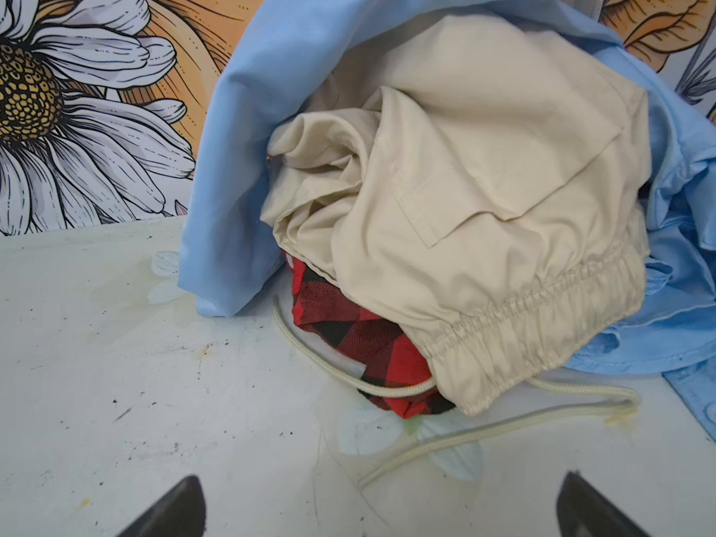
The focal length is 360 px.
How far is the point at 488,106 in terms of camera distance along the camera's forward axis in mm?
185

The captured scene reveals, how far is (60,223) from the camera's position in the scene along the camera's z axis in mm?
461

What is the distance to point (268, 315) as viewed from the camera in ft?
0.957

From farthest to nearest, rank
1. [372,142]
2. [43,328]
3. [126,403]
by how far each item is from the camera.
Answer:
[43,328] → [126,403] → [372,142]

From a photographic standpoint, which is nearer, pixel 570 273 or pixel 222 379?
pixel 570 273

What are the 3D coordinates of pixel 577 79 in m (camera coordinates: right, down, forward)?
(0.112, -0.089, 0.178)

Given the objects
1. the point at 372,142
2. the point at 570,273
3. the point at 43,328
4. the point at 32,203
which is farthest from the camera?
the point at 32,203

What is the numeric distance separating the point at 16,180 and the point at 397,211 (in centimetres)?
47.4

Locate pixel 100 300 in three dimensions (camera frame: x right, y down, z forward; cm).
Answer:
(-22.5, 2.7, 32.9)

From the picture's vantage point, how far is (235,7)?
358mm

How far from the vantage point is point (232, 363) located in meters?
0.258

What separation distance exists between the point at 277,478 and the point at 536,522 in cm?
13.5

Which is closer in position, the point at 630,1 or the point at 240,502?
the point at 240,502

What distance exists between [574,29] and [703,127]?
92mm

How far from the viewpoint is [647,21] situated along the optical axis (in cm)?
30.0

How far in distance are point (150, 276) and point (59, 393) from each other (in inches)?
4.71

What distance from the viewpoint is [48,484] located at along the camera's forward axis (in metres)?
0.205

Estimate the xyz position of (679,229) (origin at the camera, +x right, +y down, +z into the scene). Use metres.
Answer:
(0.217, -0.024, 0.227)

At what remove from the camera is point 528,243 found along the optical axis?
0.559 feet

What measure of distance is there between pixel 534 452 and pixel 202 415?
0.201m

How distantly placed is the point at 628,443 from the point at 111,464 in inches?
11.63

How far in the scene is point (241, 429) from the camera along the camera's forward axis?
0.217m

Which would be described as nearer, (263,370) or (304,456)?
(304,456)
